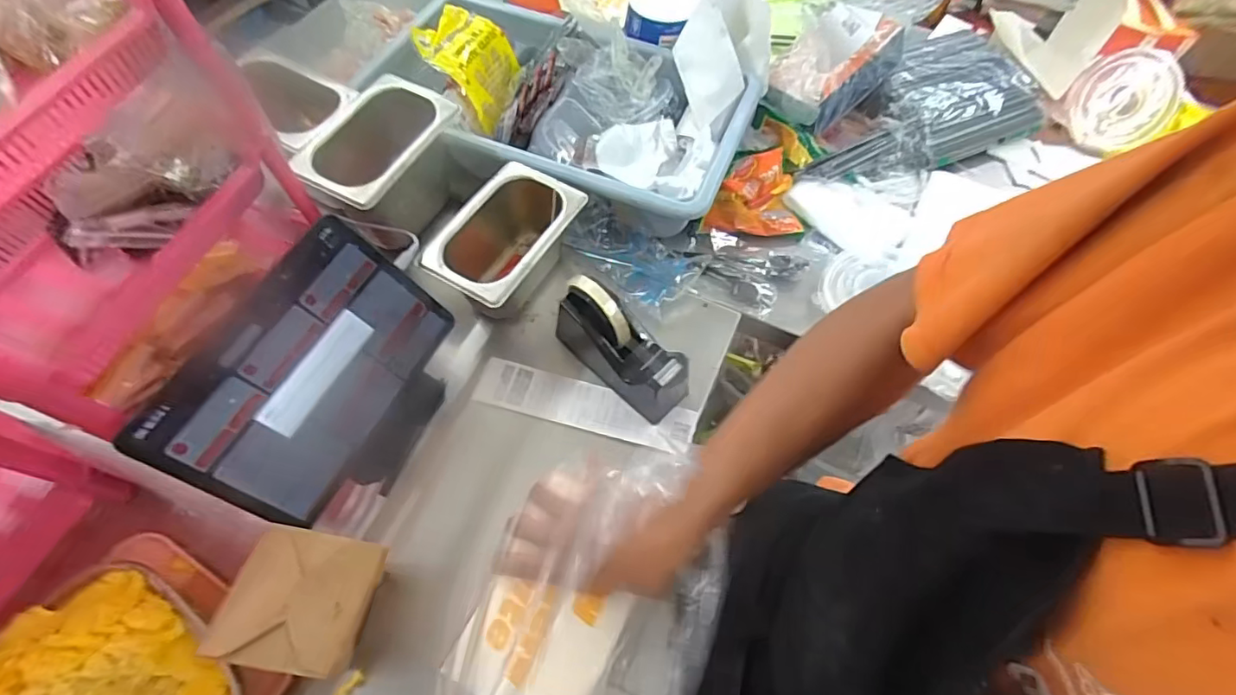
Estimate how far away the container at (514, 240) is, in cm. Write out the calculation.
Edge pixels: (570, 185), (478, 313)
Actual span ≈ 18.1 cm
Span in the image = √((570 - 478)² + (313 - 185)²) = 158 px
Focal length ≈ 550 px
Distance from the camera = focal length × actual span / span in the image = 550 × 18.1 / 158 = 63.0 cm
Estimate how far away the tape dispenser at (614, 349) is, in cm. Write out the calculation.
Edge pixels: (562, 298), (680, 403)
Actual span ≈ 16.5 cm
Span in the image = √((680 - 562)² + (403 - 298)²) = 158 px
Distance from the camera = focal length × actual span / span in the image = 550 × 16.5 / 158 = 57.4 cm
